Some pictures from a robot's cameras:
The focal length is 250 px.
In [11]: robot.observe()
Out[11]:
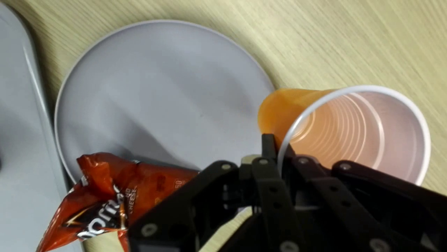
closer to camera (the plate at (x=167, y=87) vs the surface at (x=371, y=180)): the surface at (x=371, y=180)
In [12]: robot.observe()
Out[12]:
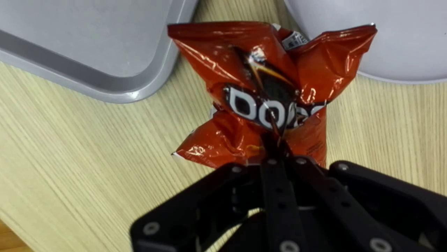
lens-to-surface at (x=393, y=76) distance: 21.5 cm
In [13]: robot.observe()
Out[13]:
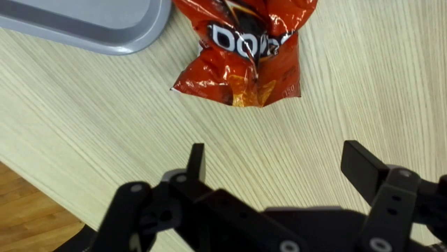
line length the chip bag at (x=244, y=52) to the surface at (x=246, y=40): 0.8 cm
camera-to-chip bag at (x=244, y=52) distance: 17.4 cm
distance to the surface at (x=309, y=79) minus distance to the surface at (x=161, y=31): 4.6 cm
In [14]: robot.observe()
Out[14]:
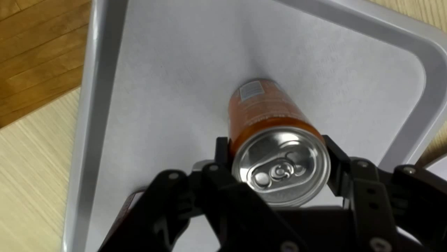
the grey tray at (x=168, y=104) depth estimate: 23.3 cm
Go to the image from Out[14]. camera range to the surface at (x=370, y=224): 7.6 cm
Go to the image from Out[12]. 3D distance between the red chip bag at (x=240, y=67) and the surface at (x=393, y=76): 15.6 cm
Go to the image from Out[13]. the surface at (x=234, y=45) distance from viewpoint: 17.2 cm
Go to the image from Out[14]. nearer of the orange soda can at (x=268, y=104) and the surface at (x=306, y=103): the orange soda can at (x=268, y=104)
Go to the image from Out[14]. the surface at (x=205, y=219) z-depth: 28.1 cm
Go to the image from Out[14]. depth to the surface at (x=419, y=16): 20.8 cm
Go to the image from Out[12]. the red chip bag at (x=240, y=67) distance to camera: 13.5 cm
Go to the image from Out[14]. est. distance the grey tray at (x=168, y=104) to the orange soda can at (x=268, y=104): 10.7 cm
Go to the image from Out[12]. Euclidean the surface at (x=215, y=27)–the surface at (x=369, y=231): 11.4 cm
